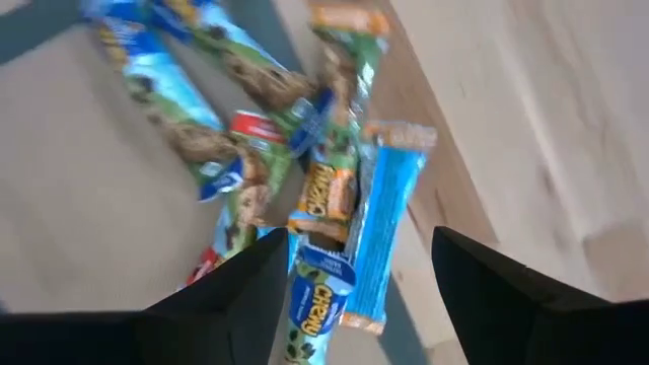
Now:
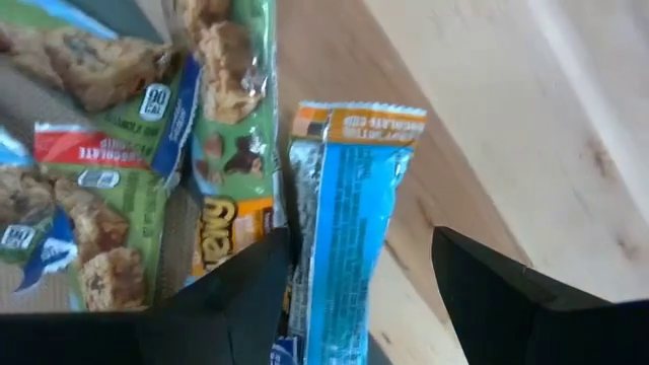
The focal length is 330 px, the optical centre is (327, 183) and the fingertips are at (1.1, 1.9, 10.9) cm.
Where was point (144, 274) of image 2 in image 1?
[269, 204]
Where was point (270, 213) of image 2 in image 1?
[351, 179]
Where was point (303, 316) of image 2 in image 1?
[356, 242]
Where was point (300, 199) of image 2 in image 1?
[363, 175]
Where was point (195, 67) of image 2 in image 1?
[329, 94]
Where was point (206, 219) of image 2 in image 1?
[316, 175]
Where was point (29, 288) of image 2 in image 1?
[207, 199]
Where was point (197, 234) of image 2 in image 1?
[306, 184]
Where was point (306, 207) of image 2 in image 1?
[366, 180]
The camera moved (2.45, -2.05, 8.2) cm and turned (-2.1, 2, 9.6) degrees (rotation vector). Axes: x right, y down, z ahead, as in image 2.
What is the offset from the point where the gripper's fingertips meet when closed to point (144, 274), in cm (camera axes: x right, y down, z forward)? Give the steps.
Match in image 1: (269, 204)
Lens distortion: small
Without the rotation = (269, 204) rotated by (2.1, -2, -9.6) degrees = (261, 202)
Shift in x = 261 - 144 = 117 px
Pixels from centre = 261 - 327 = -66 px
Depth = (focal length × move right - pixels from centre × move ahead) / shift = (330 × 2.45 - (-66) × 8.2) / 117 = (808.5 - (-541.2)) / 117 = 1349.7 / 117 = 11.5 cm
Right of the camera = (x - centre x) × depth / focal length = (144 - 327) × 11.5 / 330 = -6.4 cm
Down from the camera = (y - centre y) × depth / focal length = (274 - 183) × 11.5 / 330 = 3.2 cm
Offset = (right, down, depth) - fingertips = (-6.4, 3.2, 11.5) - (1.1, 1.9, 10.9) = (-7.5, 1.3, 0.6) cm
Between the fingers? no
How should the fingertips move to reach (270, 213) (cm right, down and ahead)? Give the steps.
Match in image 1: (351, 179)
Lens distortion: small
Without the rotation = (351, 179) rotated by (2.1, -2, -9.6) degrees = (338, 164)
Shift in x = 338 - 270 = 68 px
Pixels from centre = 338 - 327 = 11 px
Depth = (focal length × move right - pixels from centre × move ahead) / shift = (330 × 2.45 - 11 × 8.2) / 68 = (808.5 - 90.2) / 68 = 718.3 / 68 = 10.6 cm
Right of the camera = (x - centre x) × depth / focal length = (270 - 327) × 10.6 / 330 = -1.8 cm
Down from the camera = (y - centre y) × depth / focal length = (213 - 183) × 10.6 / 330 = 1.0 cm
Offset = (right, down, depth) - fingertips = (-1.8, 1.0, 10.6) - (1.1, 1.9, 10.9) = (-2.9, -0.9, -0.3) cm
Between the fingers? maybe
